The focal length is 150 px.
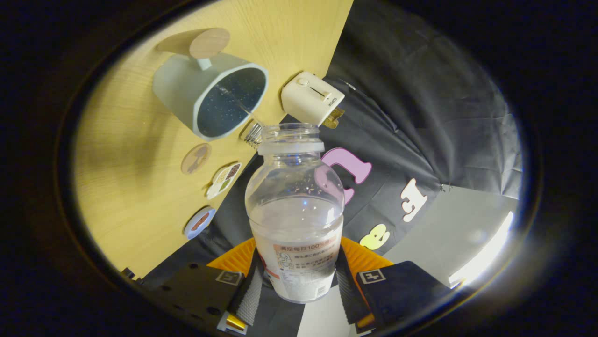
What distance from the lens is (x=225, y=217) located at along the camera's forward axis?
805 millimetres

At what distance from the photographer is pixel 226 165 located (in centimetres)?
47.0

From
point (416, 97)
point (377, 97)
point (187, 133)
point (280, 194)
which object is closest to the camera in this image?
point (280, 194)

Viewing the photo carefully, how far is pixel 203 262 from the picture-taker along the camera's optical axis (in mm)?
727

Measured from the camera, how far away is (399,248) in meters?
1.061

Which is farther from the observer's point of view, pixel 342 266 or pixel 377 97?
pixel 377 97

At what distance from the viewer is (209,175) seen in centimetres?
39.2

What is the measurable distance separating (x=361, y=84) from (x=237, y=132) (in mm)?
757

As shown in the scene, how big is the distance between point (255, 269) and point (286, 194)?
66 mm

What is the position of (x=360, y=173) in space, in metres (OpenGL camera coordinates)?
(0.356, 0.005, -0.891)

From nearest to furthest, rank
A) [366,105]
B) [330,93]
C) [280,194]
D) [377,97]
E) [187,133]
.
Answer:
[280,194]
[187,133]
[330,93]
[377,97]
[366,105]

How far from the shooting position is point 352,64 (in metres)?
0.562

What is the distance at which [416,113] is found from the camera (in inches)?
23.64

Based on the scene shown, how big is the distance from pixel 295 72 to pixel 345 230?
39.32 inches

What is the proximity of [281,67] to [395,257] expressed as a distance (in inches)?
68.61

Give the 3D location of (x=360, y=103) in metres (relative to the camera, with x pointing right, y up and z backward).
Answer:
(0.373, 0.520, -0.835)

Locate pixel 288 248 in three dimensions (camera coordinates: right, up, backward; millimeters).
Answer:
(-8, -51, -82)

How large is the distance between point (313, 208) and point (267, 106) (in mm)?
438

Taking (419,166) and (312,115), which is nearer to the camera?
(312,115)

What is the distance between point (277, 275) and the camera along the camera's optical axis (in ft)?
0.307

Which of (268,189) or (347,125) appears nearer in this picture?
(268,189)

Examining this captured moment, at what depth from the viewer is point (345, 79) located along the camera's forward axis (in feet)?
2.373

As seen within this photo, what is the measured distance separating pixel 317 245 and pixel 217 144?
0.353 meters
